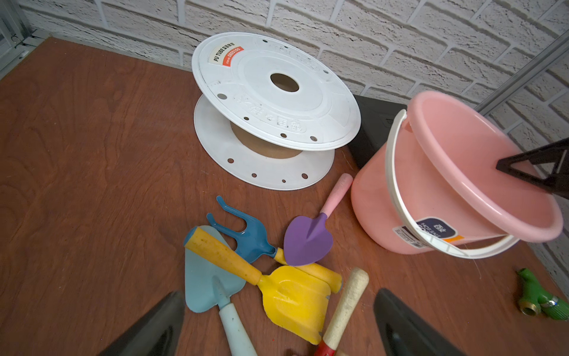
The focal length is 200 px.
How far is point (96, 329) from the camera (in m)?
0.196
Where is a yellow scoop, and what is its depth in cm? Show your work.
Location: (295, 293)
Endpoints: (186, 242), (324, 316)
Span in the image = sqrt((324 - 186)^2 + (316 - 242)^2) = 157 px
Actual span ≈ 19.3 cm
Depth = focal length * actual span / span in the image = 200 * 19.3 / 157 = 24.6 cm
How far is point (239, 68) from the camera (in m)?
0.327
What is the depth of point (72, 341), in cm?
18.7
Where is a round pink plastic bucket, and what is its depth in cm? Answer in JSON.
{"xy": [433, 197], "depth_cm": 23.3}
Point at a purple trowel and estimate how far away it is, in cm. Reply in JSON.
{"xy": [309, 240], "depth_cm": 30.5}
